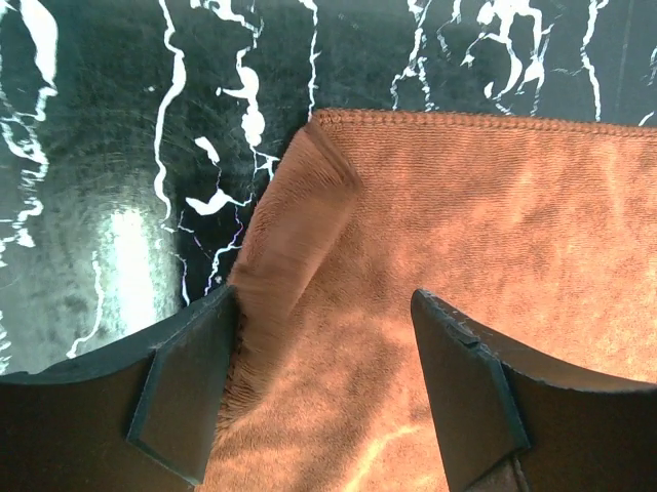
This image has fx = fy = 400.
Range to the spot at (46, 159)? 0.141 m
Under 0.1 m from the camera, the spot at (565, 355)? no
Now determine: the spot at (219, 82) or the spot at (464, 270), which is farther from the camera? the spot at (464, 270)
Guess how far the spot at (242, 326) is from the lens. 0.156 m
In this photo, does the spot at (239, 33) lie less than 0.33 m from the point the shot was taken from? yes
distance from camera to the spot at (493, 44)? 0.171 m
how far away is the spot at (219, 82) from the spot at (46, 159) 0.067 m
What is the Euclidean distance between the spot at (464, 270) and the spot at (565, 355)? 0.079 m
